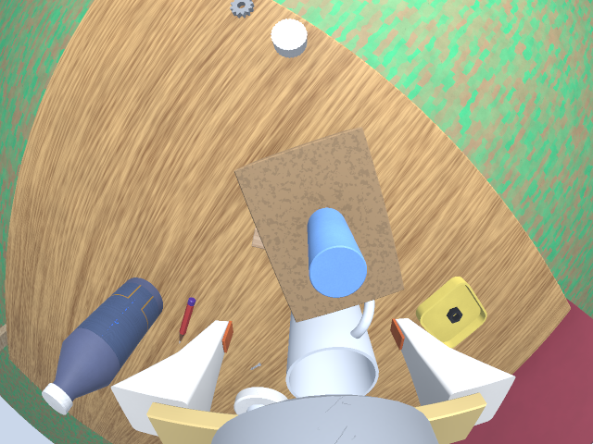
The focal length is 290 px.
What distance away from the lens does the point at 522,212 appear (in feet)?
3.08

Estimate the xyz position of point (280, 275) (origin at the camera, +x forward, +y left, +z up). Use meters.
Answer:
(0.222, 0.013, -0.042)

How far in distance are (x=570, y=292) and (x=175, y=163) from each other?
1.91m

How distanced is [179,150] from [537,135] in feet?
4.22

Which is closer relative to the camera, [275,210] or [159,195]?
[275,210]

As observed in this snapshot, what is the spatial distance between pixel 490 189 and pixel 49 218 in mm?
616

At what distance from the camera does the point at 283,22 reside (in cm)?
22.7

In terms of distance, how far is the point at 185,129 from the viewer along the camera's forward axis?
0.28 m

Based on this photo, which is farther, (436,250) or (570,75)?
(570,75)

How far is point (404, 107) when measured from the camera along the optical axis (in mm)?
273

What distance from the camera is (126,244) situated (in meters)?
0.33

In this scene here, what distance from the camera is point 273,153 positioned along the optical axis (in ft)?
0.96

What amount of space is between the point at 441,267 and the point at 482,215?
84 mm

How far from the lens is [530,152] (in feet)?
2.84

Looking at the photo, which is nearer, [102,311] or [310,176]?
[310,176]

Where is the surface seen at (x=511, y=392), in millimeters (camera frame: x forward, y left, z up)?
(362, -408, -324)

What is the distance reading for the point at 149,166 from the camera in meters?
0.30
